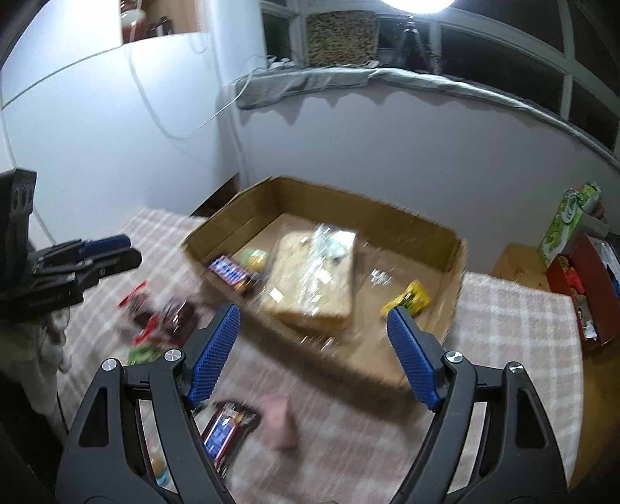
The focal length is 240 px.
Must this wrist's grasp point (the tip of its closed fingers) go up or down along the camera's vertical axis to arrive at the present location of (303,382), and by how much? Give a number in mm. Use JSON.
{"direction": "down", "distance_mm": 83}

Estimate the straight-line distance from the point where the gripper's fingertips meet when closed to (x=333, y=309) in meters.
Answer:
0.07

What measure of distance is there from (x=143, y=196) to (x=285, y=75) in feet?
1.59

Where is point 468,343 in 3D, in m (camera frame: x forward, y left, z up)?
(0.185, -0.157, -0.098)

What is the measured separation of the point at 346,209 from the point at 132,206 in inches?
19.03

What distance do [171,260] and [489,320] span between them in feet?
1.38

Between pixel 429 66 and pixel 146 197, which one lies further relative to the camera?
pixel 429 66

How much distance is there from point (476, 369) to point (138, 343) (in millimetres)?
288

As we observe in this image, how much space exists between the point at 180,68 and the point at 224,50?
0.19 metres

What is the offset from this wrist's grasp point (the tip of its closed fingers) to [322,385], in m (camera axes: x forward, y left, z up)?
(0.051, -0.008, -0.084)

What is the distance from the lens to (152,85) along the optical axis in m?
0.38

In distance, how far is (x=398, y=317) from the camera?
10.0cm

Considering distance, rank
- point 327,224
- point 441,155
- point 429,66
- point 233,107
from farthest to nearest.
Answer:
point 429,66
point 233,107
point 441,155
point 327,224

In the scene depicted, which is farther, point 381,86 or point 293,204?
point 381,86

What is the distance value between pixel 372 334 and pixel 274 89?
0.65m

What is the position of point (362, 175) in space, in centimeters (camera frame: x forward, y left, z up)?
(65.9, -14.8, 20.0)

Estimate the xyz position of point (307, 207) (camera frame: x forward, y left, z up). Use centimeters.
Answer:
(32.1, 0.4, 5.1)

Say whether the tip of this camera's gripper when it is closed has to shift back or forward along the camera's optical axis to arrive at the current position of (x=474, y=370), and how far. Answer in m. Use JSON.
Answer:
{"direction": "back", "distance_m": 0.070}

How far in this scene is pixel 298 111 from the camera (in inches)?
23.31

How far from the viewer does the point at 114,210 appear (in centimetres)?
39.1

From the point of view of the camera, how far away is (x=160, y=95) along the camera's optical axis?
16.30 inches

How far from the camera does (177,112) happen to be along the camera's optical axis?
1.590ft

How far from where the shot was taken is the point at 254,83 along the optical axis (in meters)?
0.56

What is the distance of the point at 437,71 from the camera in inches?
34.19

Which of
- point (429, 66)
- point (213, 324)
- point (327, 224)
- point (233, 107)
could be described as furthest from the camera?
point (429, 66)

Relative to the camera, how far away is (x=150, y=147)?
44.4 cm
